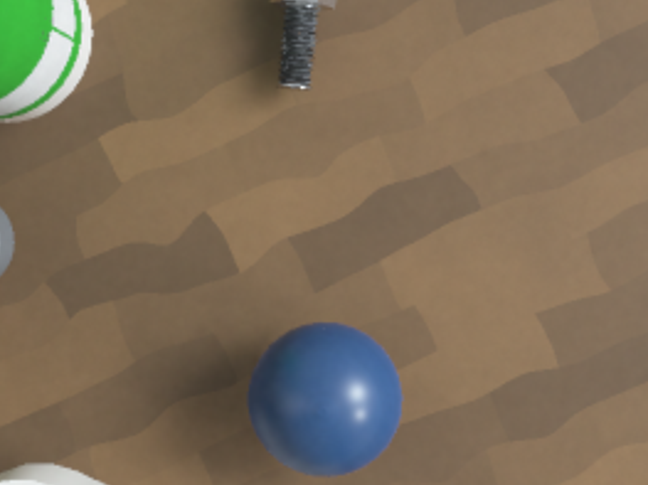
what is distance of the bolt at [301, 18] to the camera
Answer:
0.396 metres.
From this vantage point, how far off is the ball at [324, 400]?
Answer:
0.363 metres.
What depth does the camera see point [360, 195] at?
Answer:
0.410 metres.
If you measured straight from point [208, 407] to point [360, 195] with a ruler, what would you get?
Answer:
0.090 metres.
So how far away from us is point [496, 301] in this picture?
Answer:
0.410 metres.
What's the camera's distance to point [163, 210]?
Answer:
0.412 metres.
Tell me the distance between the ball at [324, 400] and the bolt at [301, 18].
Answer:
0.126 metres.
